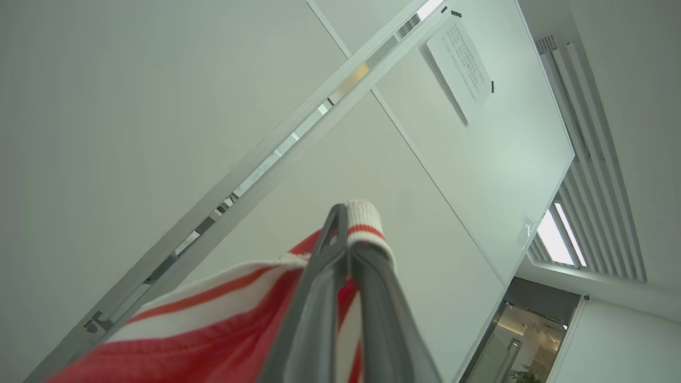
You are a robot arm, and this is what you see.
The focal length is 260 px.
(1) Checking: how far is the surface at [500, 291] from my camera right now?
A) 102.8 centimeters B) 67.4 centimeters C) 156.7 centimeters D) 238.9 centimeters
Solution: A) 102.8 centimeters
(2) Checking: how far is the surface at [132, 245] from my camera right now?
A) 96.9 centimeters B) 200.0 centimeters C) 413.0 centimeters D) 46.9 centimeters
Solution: D) 46.9 centimeters
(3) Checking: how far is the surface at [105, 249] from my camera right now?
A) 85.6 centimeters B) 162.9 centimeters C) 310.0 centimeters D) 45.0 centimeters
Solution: D) 45.0 centimeters
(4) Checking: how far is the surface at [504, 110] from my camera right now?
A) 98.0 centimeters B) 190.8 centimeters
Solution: A) 98.0 centimeters
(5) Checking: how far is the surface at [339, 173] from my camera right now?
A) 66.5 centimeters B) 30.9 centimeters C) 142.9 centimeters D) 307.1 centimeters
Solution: A) 66.5 centimeters
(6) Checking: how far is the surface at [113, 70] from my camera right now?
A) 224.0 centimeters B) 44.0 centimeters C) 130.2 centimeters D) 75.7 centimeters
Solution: B) 44.0 centimeters
